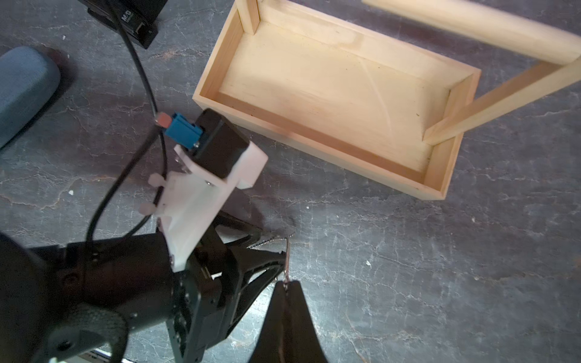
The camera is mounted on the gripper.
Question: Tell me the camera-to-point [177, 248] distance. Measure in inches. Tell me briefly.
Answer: Around 5.1in.

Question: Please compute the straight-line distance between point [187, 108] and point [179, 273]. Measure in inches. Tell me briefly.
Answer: Just about 8.4in.

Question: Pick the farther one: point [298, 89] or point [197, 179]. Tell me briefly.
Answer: Point [298, 89] is further.

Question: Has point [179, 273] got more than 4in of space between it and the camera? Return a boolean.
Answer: True

